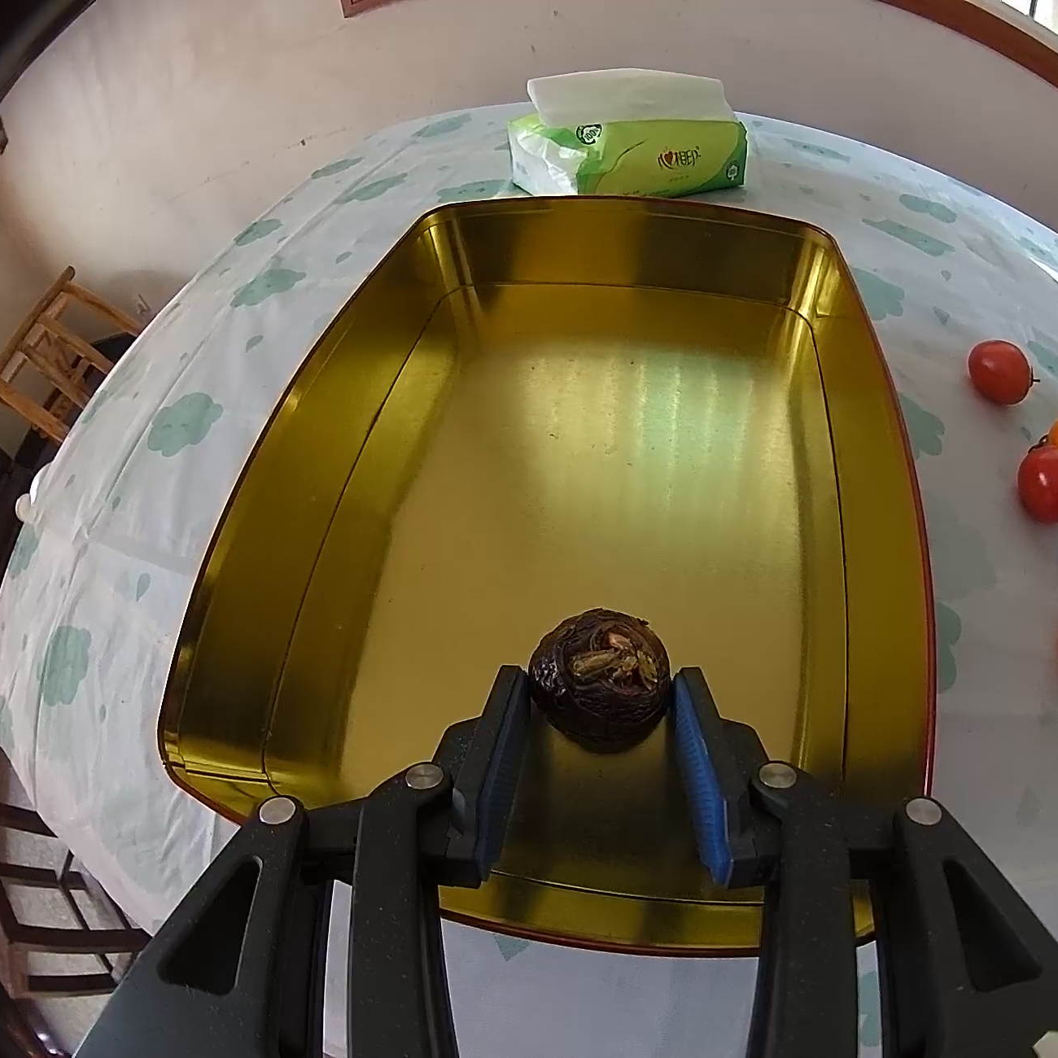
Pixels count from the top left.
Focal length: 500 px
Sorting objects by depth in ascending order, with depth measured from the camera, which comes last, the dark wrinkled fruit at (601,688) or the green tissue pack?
the green tissue pack
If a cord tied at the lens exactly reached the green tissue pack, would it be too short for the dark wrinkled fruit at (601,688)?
no
